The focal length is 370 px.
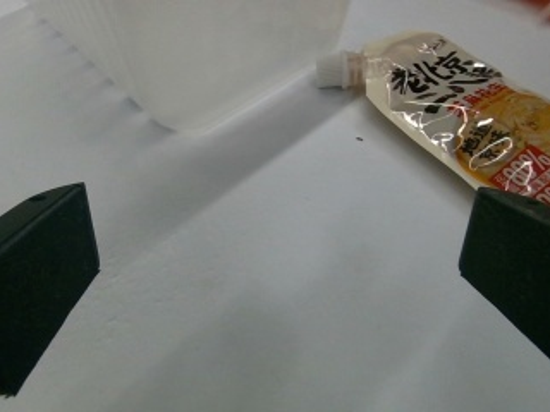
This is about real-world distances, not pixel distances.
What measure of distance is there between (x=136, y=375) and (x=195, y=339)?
2.3 cm

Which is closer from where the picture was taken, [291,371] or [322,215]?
[291,371]

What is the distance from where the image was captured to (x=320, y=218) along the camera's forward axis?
16.8 cm

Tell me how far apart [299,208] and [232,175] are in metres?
0.037

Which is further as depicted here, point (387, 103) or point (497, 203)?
point (387, 103)

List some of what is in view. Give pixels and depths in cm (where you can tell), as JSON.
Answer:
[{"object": "spouted sauce pouch", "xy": [482, 121], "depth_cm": 18.0}, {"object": "clear container", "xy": [215, 52]}]

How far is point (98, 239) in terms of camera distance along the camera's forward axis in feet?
0.521

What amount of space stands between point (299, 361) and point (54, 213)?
0.318ft

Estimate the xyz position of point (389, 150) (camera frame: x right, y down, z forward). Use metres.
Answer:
(0.058, -0.028, 0.193)

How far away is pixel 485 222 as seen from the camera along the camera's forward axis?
8.6 cm

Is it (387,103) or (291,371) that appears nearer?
(291,371)

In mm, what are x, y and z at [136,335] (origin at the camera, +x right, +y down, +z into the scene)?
(-52, 49, 136)

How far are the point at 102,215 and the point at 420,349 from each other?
142mm

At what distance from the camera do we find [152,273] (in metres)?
0.151

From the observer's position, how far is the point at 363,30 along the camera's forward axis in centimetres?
25.6

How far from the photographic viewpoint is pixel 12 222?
0.067 meters

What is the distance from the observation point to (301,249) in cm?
15.9

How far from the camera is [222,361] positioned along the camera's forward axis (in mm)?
132
